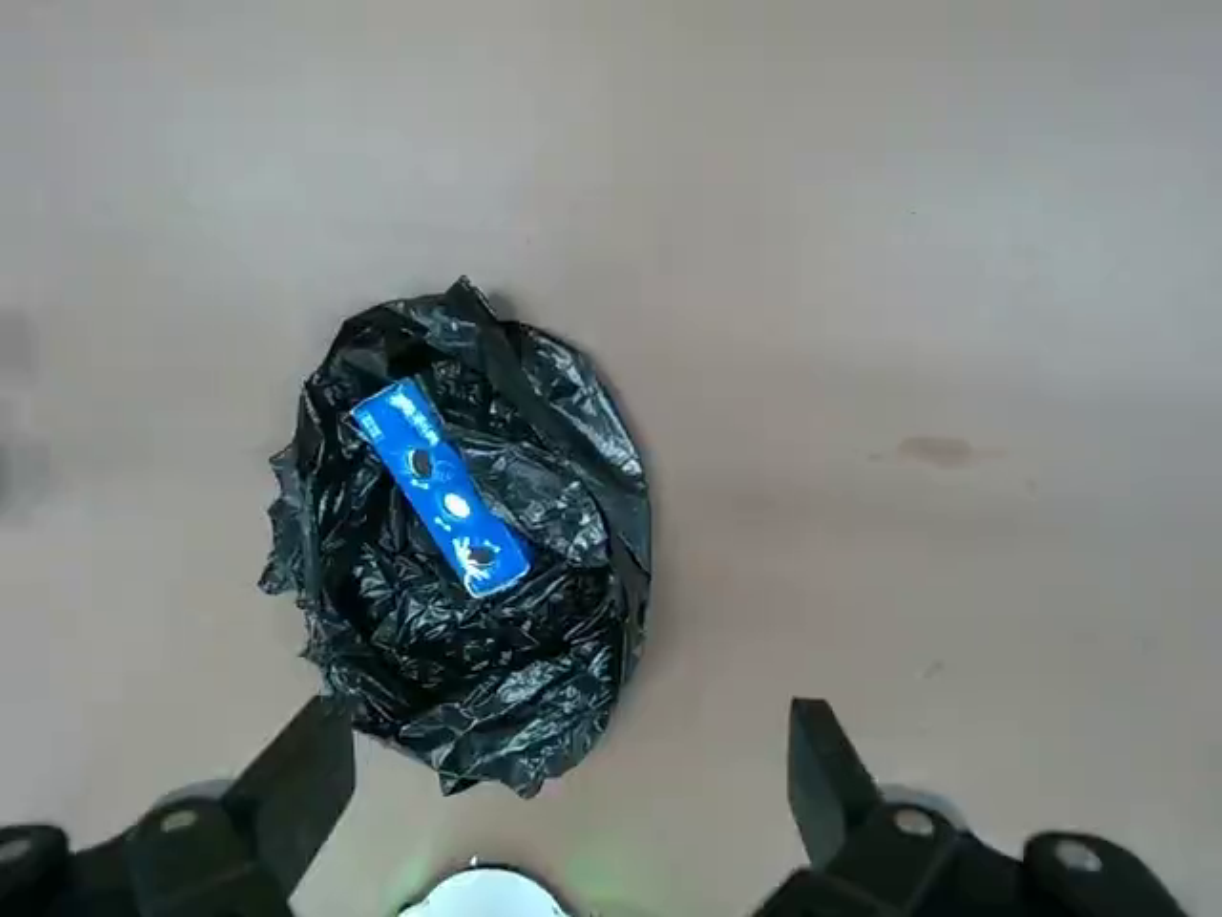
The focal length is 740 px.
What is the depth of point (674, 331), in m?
0.596
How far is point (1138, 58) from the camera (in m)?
0.544
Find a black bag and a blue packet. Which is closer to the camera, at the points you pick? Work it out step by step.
Black bag: pixel (499, 686), depth: about 62.0 cm
Blue packet: pixel (401, 425), depth: about 55.2 cm
Compare the depths: 55.2 < 62.0
Answer: blue packet
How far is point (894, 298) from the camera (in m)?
0.589
